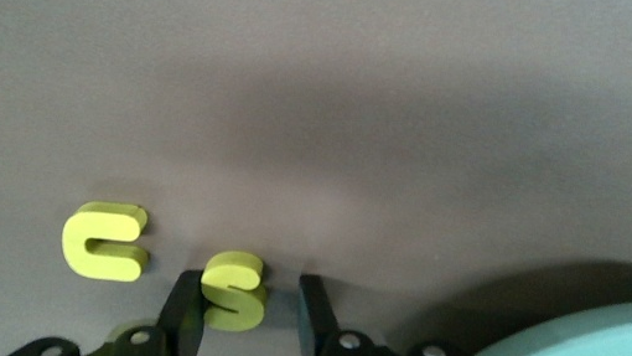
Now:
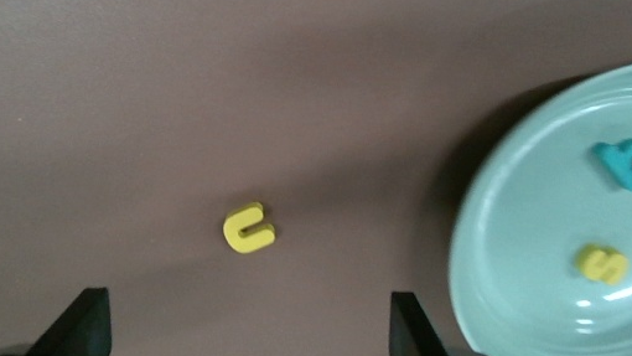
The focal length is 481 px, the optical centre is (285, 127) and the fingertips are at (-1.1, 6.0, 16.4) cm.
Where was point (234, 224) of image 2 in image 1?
[85, 226]
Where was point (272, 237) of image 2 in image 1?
[135, 271]
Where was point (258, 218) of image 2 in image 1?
[127, 236]
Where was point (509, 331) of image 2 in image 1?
out of view
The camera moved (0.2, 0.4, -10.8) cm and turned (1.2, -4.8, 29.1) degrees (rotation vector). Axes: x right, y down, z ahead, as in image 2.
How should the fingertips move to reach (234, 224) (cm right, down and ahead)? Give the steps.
Match in image 1: (85, 226)
Lens distortion: small
With the camera's turn undone = (85, 226) rotated by (-1.2, 4.8, -29.1) degrees = (202, 307)
Shift in y = 307 − 224 = 83 px
Pixels from centre = 307 − 127 = 180 px
Depth = (focal length × move down − pixels from centre × move ahead) / shift = (481 × 0.4 − 180 × (-10.8)) / 83 = (192.4 − (-1944)) / 83 = 2136.4 / 83 = 25.7 cm
Right of the camera = (x − centre x) × depth / focal length = (234 − 285) × 25.7 / 481 = -2.7 cm
Down from the camera = (y − centre y) × depth / focal length = (224 − 127) × 25.7 / 481 = 5.2 cm
Offset = (right, down, depth) − fingertips = (-2.7, 5.2, 25.7) − (-1.1, 6.0, 16.4) = (-1.6, -0.8, 9.3) cm
Between the fingers? no
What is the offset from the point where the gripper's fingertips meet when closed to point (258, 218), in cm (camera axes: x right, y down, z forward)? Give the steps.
Match in image 1: (127, 236)
Lens distortion: small
With the camera's turn undone = (127, 236) rotated by (-1.2, 4.8, -29.1) degrees = (242, 297)
Shift in y = 297 − 218 = 79 px
Pixels from centre = 297 − 127 = 170 px
Depth = (focal length × move down − pixels from centre × move ahead) / shift = (481 × 0.4 − 170 × (-10.8)) / 79 = (192.4 − (-1836)) / 79 = 2028.4 / 79 = 25.7 cm
Right of the camera = (x − centre x) × depth / focal length = (258 − 285) × 25.7 / 481 = -1.4 cm
Down from the camera = (y − centre y) × depth / focal length = (218 − 127) × 25.7 / 481 = 4.9 cm
Offset = (right, down, depth) − fingertips = (-1.4, 4.9, 25.7) − (-1.1, 6.0, 16.4) = (-0.3, -1.1, 9.3) cm
Between the fingers? no
